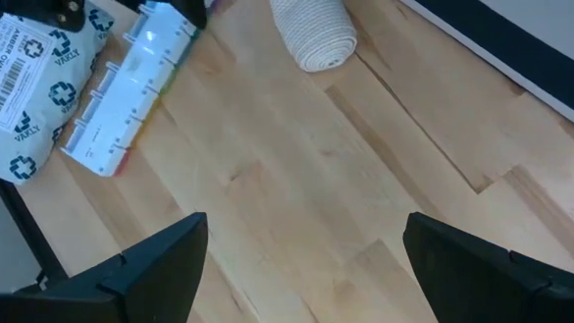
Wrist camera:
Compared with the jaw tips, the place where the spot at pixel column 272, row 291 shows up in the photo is lower.
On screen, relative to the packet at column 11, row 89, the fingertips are lower.
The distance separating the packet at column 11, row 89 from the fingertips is 35 cm.
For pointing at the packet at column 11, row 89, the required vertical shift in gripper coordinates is up.
